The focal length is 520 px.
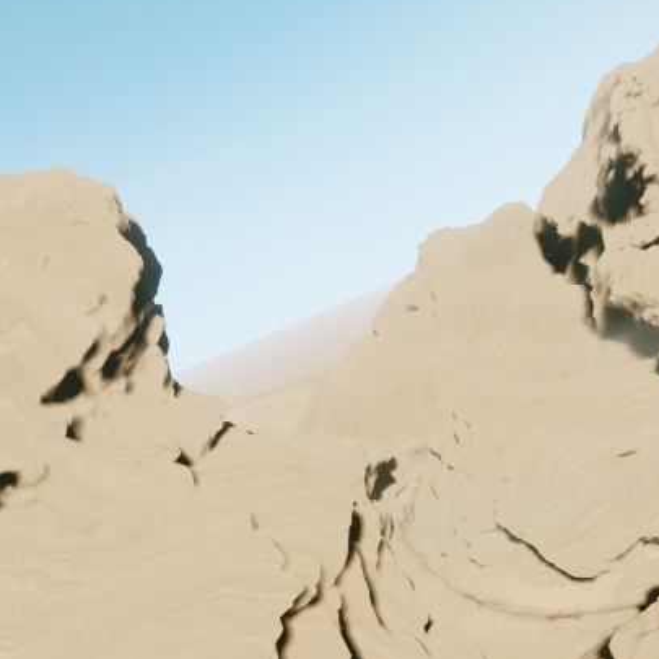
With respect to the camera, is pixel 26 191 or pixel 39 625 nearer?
pixel 39 625

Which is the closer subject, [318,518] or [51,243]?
[318,518]

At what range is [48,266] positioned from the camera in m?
31.9

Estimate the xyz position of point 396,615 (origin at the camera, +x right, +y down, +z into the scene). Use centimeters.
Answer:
(404, 1746, 3019)

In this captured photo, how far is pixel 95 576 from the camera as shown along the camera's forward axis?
82.1 ft

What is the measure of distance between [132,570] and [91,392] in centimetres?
1089

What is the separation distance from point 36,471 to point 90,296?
10.4 meters

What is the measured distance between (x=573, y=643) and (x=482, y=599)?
838 centimetres

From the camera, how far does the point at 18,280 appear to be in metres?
30.1

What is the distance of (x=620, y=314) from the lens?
68382 millimetres

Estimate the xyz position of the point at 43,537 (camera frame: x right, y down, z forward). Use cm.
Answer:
(-1452, 1067, 2583)

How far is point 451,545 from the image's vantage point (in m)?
48.4

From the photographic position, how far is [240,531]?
86.6 feet

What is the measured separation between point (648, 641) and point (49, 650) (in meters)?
29.6

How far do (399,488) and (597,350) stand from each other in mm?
34953

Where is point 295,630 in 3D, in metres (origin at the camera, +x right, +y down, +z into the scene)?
(-1.64, 14.49, 23.85)

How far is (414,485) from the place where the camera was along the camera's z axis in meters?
64.4

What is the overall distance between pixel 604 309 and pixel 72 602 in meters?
70.8

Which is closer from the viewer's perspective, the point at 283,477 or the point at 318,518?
the point at 318,518

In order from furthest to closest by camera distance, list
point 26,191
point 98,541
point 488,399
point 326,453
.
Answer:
1. point 326,453
2. point 488,399
3. point 26,191
4. point 98,541

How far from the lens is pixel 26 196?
34897 mm

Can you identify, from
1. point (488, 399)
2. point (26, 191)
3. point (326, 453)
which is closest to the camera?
point (26, 191)

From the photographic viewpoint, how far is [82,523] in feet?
88.4
